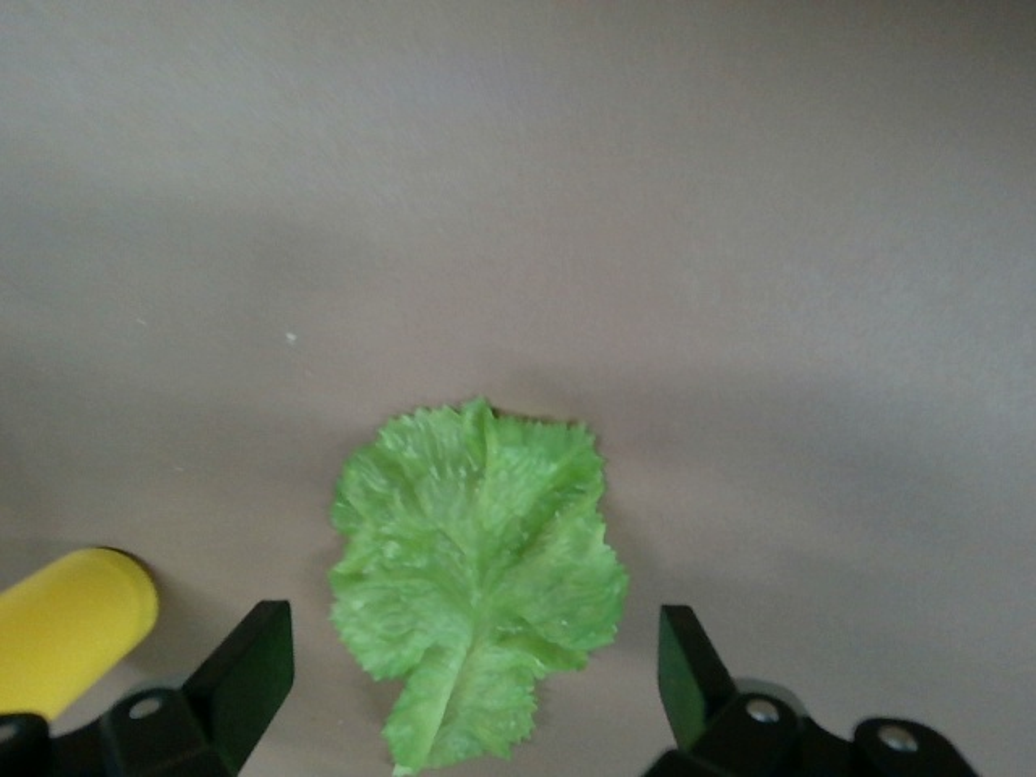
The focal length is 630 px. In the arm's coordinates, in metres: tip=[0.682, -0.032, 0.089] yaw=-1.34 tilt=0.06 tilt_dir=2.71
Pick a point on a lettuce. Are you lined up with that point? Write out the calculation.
Lettuce: at (479, 581)
Spot straight below the gripper: (499, 514)
Gap right in the image ≈ -0.009 m
Gap up in the image ≈ -0.028 m
Image right, in the arm's axes = (cos(yaw), sin(yaw)) = (cos(-1.34), sin(-1.34)) = (0.229, -0.973)
Image up, in the arm's axes = (-sin(yaw), cos(yaw)) = (0.973, 0.229)
Move = gap right × image right + gap up × image up = -0.009 × (0.229, -0.973) + (-0.028) × (0.973, 0.229) = (-0.029, 0.002) m
New position = tip + move = (0.682, -0.032) + (-0.029, 0.002) = (0.653, -0.030) m
Distance to move = √((-0.029)² + 0.002²) = 0.029 m
Lined up (within 0.02 m)? 0.029 ≥ 0.02, so no
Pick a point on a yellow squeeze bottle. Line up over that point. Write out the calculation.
Yellow squeeze bottle: at (84, 611)
Spot straight below the gripper: (499, 514)
Gap right in the image ≈ -0.152 m
Gap up in the image ≈ -0.031 m
Image right, in the arm's axes = (cos(yaw), sin(yaw)) = (cos(-1.34), sin(-1.34)) = (0.229, -0.973)
Image up, in the arm's axes = (-sin(yaw), cos(yaw)) = (0.973, 0.229)
Move = gap right × image right + gap up × image up = -0.152 × (0.229, -0.973) + (-0.031) × (0.973, 0.229) = (-0.065, 0.141) m
New position = tip + move = (0.682, -0.032) + (-0.065, 0.141) = (0.617, 0.109) m
Distance to move = √((-0.065)² + 0.141²) = 0.155 m
Already lined up (within 0.02 m)? 0.155 ≥ 0.02, so no
